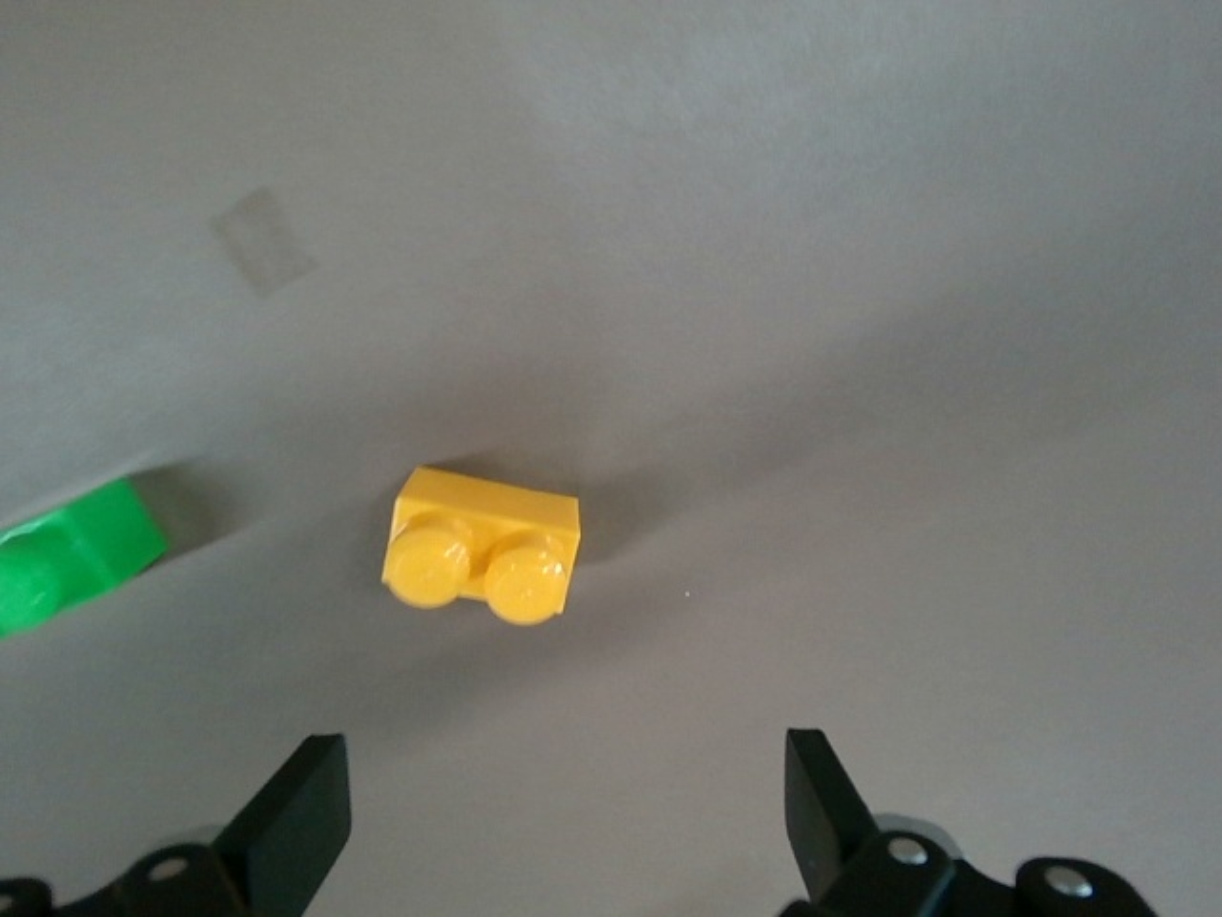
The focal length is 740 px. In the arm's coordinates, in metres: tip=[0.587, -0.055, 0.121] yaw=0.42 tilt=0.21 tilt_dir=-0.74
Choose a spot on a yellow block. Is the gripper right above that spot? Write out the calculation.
Yellow block: at (482, 549)
Spot straight below the gripper: (563, 589)
Error right in the picture ≈ -0.028 m
Error up in the picture ≈ 0.009 m
Picture right, in the arm's axes = (cos(yaw), sin(yaw)) = (cos(0.42), sin(0.42)) = (0.913, 0.408)
Picture up, in the arm's axes = (-sin(yaw), cos(yaw)) = (-0.408, 0.913)
Move = error right × picture right + error up × picture up = -0.028 × (0.913, 0.408) + 0.009 × (-0.408, 0.913) = (-0.029, -0.003) m
Target = tip + move = (0.587, -0.055) + (-0.029, -0.003) = (0.558, -0.058) m
Length of the move = √((-0.029)² + (-0.003)²) = 0.029 m
Lined up (within 0.02 m)? 0.029 ≥ 0.02, so no
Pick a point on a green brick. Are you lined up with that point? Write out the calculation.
Green brick: at (73, 556)
Spot straight below the gripper: (563, 589)
Error right in the picture ≈ -0.153 m
Error up in the picture ≈ 0.017 m
Picture right, in the arm's axes = (cos(yaw), sin(yaw)) = (cos(0.42), sin(0.42)) = (0.913, 0.408)
Picture up, in the arm's axes = (-sin(yaw), cos(yaw)) = (-0.408, 0.913)
Move = error right × picture right + error up × picture up = -0.153 × (0.913, 0.408) + 0.017 × (-0.408, 0.913) = (-0.147, -0.047) m
Target = tip + move = (0.587, -0.055) + (-0.147, -0.047) = (0.440, -0.102) m
Length of the move = √((-0.147)² + (-0.047)²) = 0.154 m
Lined up (within 0.02 m)? 0.154 ≥ 0.02, so no
